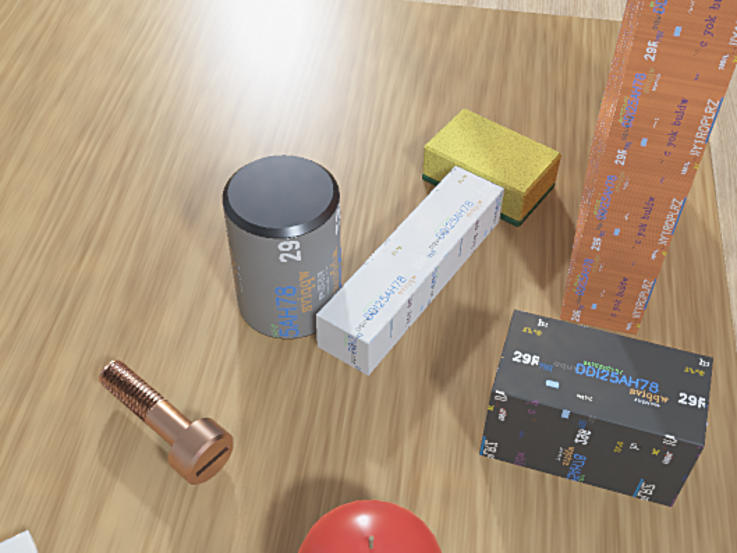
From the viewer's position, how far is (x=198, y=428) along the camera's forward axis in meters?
0.57

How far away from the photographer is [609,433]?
1.783 ft

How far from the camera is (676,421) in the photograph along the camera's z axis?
0.54 meters

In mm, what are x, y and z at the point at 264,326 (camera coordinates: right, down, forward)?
(-71, 34, 652)

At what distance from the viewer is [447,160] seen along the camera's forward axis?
734 mm

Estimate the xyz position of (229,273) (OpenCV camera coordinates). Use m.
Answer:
(-0.102, -0.002, 0.701)

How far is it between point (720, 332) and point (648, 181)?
165 millimetres

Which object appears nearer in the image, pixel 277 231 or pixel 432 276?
pixel 277 231

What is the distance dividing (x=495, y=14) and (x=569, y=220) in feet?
0.91

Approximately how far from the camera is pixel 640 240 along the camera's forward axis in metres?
0.60

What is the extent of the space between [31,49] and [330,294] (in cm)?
42.3

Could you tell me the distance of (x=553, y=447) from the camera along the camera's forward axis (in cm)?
57.1

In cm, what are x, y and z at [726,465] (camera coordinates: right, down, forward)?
(22.7, 12.0, 60.0)

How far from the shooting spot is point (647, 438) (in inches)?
21.08

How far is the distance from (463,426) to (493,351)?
66 millimetres

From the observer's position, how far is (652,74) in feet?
1.67

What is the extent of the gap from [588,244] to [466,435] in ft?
0.48

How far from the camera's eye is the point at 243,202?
0.59 meters

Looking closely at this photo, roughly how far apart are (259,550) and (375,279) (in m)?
0.20
